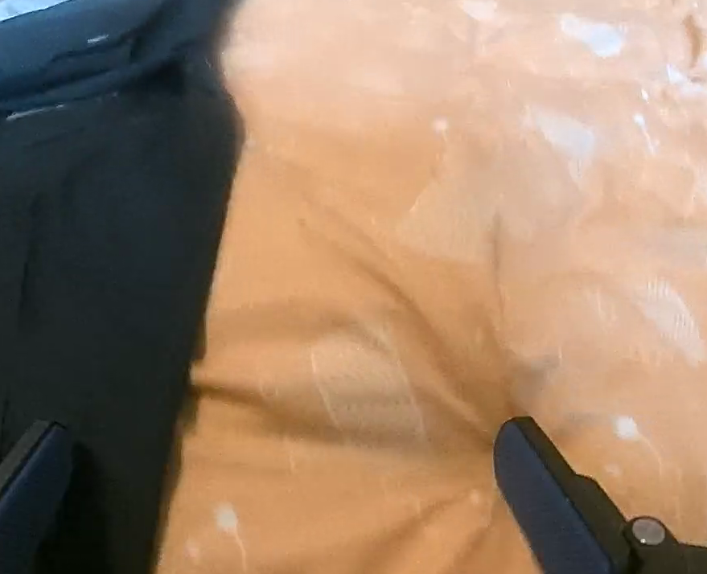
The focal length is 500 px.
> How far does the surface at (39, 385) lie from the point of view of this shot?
About 119 millimeters
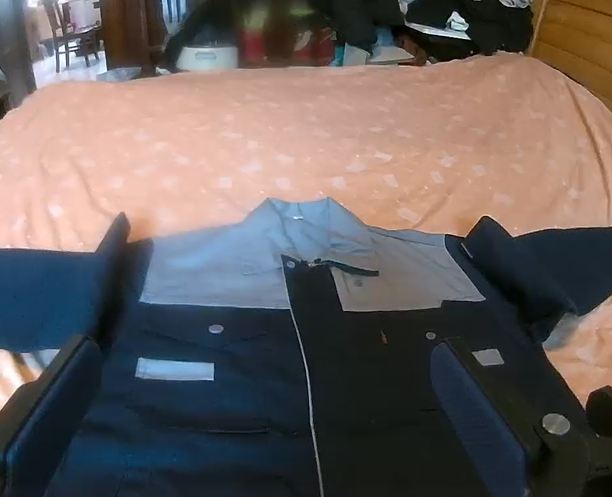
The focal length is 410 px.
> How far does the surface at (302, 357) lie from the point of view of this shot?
About 435 millimeters
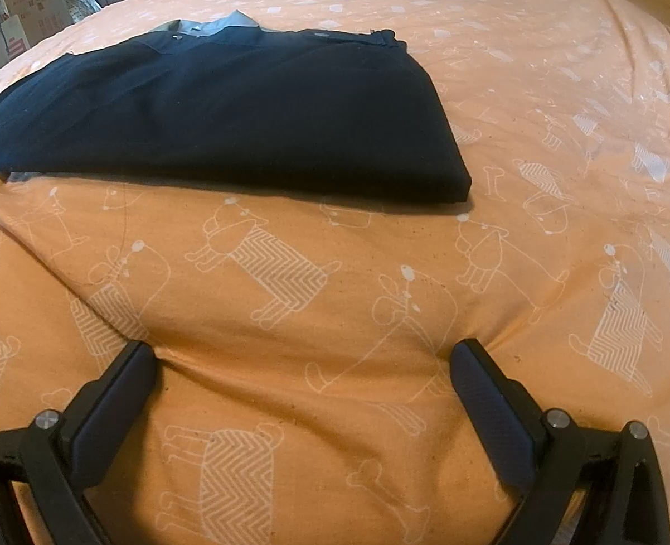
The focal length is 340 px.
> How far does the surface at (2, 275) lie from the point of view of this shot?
About 127 millimeters
